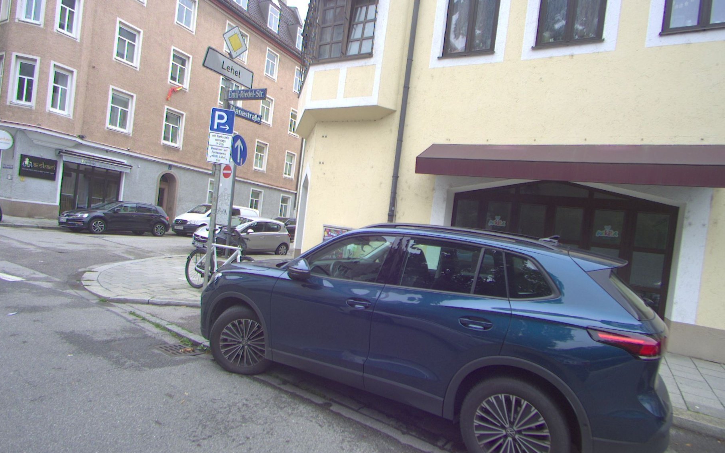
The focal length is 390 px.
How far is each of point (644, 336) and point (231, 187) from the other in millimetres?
11556

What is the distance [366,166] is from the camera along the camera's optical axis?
9.31 m

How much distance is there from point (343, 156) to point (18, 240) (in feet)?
31.8

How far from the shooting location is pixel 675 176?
5.81 m

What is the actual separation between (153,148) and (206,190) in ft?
13.7

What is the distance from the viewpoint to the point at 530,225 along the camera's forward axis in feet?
40.4

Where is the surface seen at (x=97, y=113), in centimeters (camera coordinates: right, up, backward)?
(-1325, 541, -1982)

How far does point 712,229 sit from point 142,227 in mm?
18775

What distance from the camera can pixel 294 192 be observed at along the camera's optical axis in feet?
110

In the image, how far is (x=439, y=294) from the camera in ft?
9.77

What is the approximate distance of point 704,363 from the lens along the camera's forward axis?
19.3 feet

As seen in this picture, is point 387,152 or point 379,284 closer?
point 379,284

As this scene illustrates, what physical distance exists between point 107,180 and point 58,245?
35.4ft

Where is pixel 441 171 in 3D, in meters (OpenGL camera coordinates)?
(1.53, 1.02, -7.59)

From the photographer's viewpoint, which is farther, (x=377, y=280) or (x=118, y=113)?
(x=118, y=113)

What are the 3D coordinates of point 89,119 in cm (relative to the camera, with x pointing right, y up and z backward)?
(-1344, 506, -1952)

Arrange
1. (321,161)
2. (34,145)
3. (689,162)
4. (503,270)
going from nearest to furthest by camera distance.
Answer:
(503,270), (689,162), (321,161), (34,145)

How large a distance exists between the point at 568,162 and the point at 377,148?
4126 millimetres

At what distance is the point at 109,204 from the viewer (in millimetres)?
17402

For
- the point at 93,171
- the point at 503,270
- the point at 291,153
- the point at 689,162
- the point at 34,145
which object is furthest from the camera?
the point at 291,153

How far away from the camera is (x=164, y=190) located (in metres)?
24.0

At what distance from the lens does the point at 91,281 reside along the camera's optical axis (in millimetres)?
7396

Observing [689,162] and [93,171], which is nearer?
[689,162]
